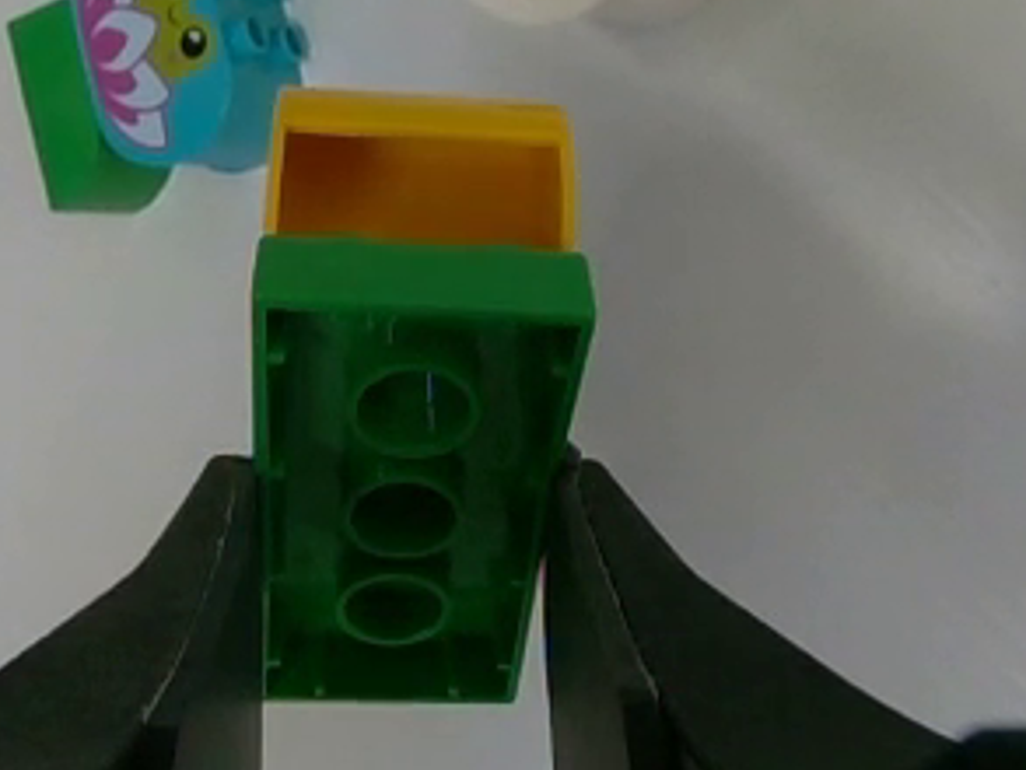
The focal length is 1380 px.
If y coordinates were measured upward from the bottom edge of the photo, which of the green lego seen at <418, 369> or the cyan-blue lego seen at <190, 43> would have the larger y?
the cyan-blue lego
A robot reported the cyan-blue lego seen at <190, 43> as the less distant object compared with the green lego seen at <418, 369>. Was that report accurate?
no
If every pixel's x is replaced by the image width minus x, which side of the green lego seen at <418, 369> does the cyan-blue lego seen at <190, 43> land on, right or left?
right
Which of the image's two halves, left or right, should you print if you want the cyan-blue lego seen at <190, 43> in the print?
left
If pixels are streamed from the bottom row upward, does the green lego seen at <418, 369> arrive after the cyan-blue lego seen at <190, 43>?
no
